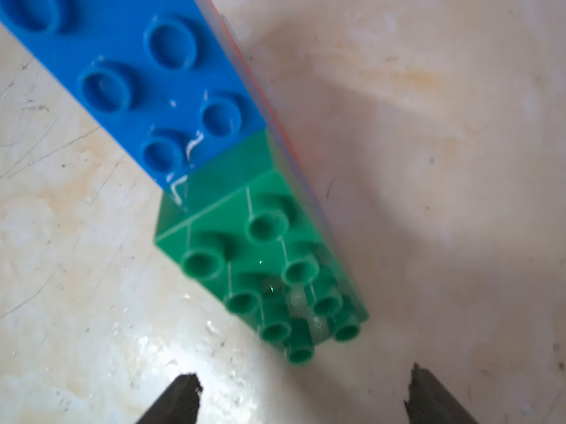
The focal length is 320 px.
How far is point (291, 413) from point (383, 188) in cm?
8.5

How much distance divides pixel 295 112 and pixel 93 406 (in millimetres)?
143

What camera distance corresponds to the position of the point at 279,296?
84 millimetres

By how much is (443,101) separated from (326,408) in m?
0.114

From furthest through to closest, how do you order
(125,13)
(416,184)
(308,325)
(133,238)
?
(133,238)
(416,184)
(308,325)
(125,13)

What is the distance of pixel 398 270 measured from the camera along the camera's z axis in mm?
114

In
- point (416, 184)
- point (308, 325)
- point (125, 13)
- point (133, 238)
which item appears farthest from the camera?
point (133, 238)

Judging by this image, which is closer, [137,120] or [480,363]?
[137,120]

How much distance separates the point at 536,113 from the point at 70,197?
7.67 inches

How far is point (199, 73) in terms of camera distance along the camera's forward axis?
6.8 cm

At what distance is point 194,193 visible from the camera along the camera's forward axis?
0.073 metres

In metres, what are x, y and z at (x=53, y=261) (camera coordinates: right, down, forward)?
(-0.105, 0.021, 0.153)

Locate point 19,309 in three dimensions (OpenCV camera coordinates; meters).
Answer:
(-0.121, 0.042, 0.155)

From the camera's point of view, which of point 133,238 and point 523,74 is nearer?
point 523,74

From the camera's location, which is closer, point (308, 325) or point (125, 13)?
point (125, 13)

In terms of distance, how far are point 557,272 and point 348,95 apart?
0.093m

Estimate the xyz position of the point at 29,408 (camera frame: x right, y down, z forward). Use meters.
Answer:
(-0.112, 0.081, 0.147)

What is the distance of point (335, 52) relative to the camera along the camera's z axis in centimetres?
12.9

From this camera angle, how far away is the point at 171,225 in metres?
0.070

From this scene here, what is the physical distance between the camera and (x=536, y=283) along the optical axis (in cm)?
10.3

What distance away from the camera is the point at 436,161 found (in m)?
0.115

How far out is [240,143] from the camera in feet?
0.249
